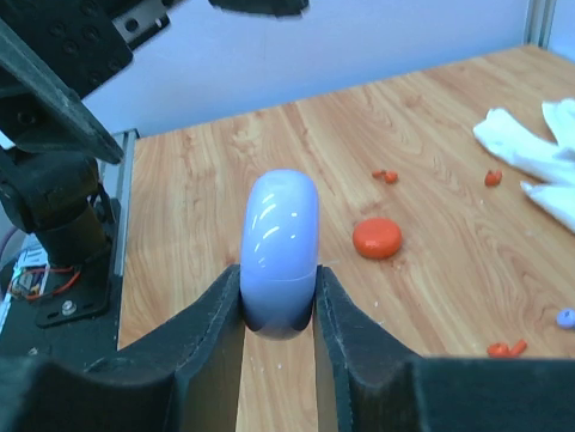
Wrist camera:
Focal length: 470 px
Query: From this vantage point, how far off is pixel (x=450, y=233)?
Result: about 472 mm
Query: Of pixel (x=97, y=101) and pixel (x=464, y=238), is the latter farther from the camera? (yes/no)
Result: no
Query: What is the true 3D distance from pixel (x=97, y=101) to pixel (x=262, y=98)?
Result: about 263 mm
Query: Which is farther from the spot the photo was taken from, pixel (x=218, y=224) or pixel (x=262, y=98)?
Result: pixel (x=262, y=98)
